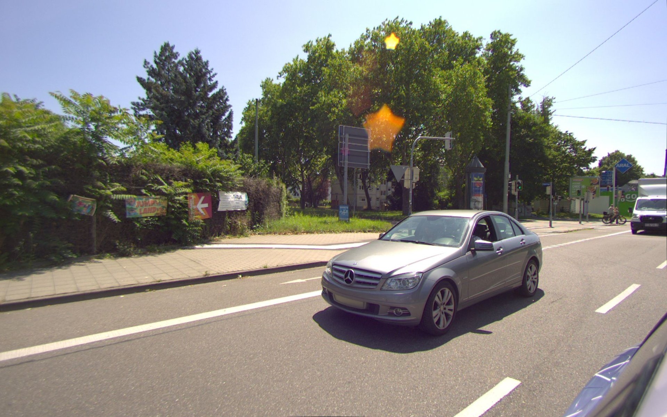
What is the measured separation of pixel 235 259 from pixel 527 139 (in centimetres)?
4739

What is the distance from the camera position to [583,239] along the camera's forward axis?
1579 cm

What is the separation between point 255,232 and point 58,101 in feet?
25.5

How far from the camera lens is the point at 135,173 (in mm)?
9826

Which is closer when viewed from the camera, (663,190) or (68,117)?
(68,117)

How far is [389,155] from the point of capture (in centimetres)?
3471

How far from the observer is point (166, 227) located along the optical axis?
403 inches

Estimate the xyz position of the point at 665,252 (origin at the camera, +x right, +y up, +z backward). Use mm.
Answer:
(11186, -1541, -11458)

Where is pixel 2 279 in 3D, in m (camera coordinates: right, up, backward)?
(-5.93, -1.30, -6.26)

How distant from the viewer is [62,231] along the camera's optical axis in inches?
311

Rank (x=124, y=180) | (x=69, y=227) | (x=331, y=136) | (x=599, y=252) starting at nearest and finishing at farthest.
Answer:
(x=69, y=227), (x=124, y=180), (x=599, y=252), (x=331, y=136)

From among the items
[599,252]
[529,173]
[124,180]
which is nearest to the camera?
[124,180]

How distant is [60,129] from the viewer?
347 inches

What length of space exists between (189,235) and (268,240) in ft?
9.25

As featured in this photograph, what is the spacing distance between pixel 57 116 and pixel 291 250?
6.71m

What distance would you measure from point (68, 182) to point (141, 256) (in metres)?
2.33

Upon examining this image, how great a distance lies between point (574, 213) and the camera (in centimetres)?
4845

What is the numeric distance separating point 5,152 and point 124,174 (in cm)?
242

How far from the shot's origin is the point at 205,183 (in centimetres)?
1155

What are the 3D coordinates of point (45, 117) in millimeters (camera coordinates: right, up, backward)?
(-6777, 2000, -8244)

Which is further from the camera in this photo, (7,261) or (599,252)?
(599,252)

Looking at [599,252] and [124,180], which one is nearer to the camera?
[124,180]

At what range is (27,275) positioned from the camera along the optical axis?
6659 mm
